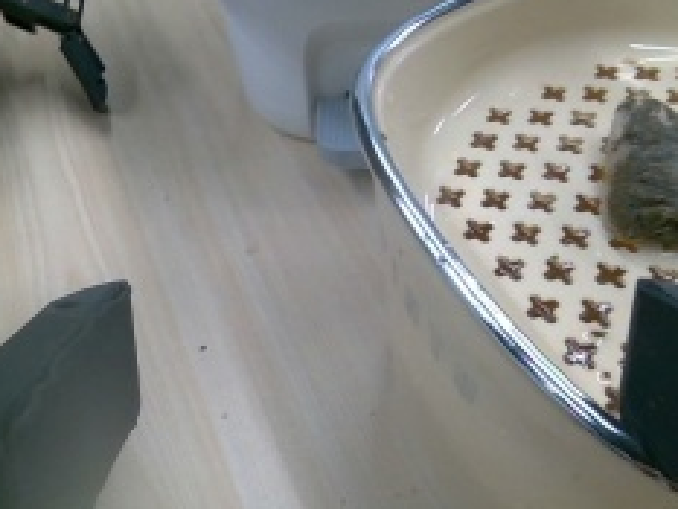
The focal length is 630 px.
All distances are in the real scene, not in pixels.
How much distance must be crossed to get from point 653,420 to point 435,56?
0.11 m

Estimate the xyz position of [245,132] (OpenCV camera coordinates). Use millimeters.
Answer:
(-49, -64, 334)

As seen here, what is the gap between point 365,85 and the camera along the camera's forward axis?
14.8 centimetres

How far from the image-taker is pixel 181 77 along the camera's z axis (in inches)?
14.41

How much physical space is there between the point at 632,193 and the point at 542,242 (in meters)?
0.02

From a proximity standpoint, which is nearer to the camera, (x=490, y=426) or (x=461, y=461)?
(x=490, y=426)

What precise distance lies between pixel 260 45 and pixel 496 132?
0.14m

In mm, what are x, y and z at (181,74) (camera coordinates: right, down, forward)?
(-91, -105, 368)

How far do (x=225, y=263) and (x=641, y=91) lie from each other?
17.6 centimetres

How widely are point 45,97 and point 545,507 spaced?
1.117 ft

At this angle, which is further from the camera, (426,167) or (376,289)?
(376,289)

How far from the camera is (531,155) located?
0.553 ft

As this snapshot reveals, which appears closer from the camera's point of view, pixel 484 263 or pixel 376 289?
pixel 484 263

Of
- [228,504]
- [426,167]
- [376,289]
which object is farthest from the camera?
[376,289]

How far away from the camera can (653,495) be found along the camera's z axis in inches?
3.92

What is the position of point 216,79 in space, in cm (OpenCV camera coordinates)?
(-7.0, -10.0, 36.3)

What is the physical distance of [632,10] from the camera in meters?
0.19

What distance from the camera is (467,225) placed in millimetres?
155

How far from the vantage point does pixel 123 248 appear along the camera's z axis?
291 millimetres

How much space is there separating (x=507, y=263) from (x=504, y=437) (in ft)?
0.13

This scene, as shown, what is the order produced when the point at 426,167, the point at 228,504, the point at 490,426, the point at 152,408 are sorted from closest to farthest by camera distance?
1. the point at 490,426
2. the point at 426,167
3. the point at 228,504
4. the point at 152,408

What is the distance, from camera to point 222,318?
10.40 inches

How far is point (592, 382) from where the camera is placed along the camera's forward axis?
12.9cm
